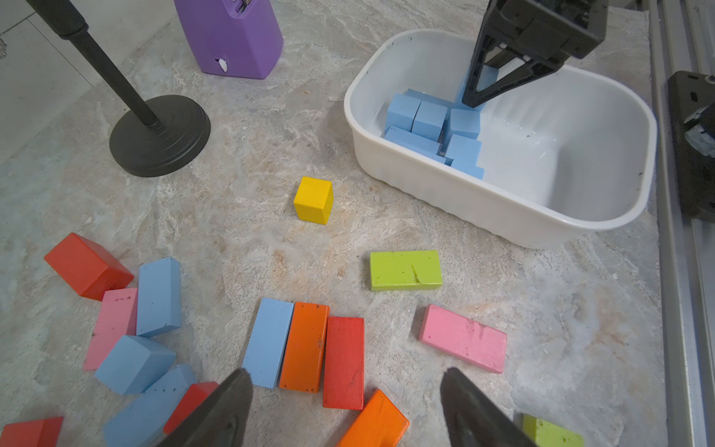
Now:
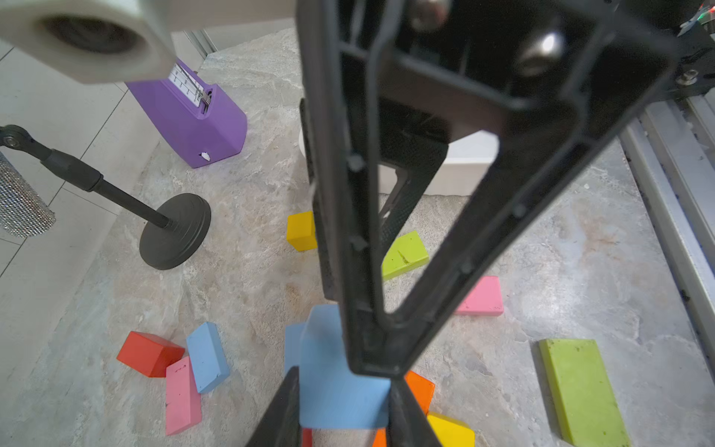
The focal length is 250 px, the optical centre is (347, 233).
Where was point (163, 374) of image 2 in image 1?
[99, 298]
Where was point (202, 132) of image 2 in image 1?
[228, 34]
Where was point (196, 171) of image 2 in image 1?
[205, 78]
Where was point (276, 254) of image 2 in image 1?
[273, 211]
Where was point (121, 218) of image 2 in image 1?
[96, 91]
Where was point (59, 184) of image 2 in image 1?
[25, 12]
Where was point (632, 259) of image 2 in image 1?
[635, 366]
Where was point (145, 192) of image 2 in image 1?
[136, 74]
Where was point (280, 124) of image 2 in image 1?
[320, 68]
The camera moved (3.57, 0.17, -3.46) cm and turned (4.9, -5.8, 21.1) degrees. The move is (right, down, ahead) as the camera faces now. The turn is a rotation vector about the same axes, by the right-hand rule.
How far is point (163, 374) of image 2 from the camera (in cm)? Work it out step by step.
Same point in image 1: (99, 298)
Lens distortion: small, but non-square pixels can throw off triangulation
Depth by eye ≈ 25.9 cm
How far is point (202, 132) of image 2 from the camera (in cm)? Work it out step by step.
Same point in image 1: (228, 34)
Lens distortion: small, but non-square pixels can throw off triangulation
Depth by eye ≈ 36.6 cm
